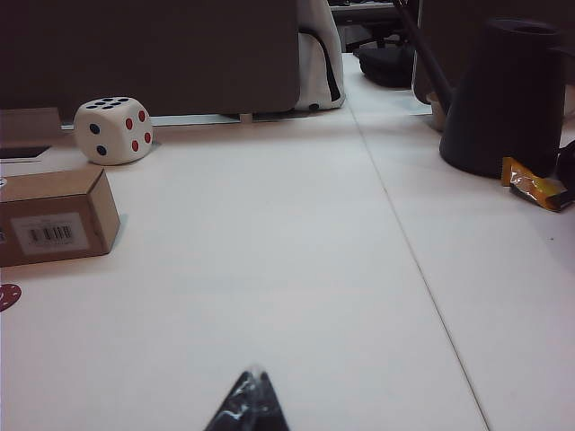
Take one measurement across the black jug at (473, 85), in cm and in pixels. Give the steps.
Real span ≈ 17.0 cm
Opposite edges: (461, 169), (483, 26)
Span in the image = √((483 − 461)² + (169 − 26)²) = 145 px
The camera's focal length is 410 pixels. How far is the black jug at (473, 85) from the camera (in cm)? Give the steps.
Depth = focal length × real span / span in the image = 410 × 17.0 / 145 = 48.1 cm
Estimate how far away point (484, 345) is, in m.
0.284
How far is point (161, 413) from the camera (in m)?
0.249
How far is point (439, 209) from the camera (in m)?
0.449
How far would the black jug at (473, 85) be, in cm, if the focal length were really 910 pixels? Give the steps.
Depth = focal length × real span / span in the image = 910 × 17.0 / 145 = 106.7 cm
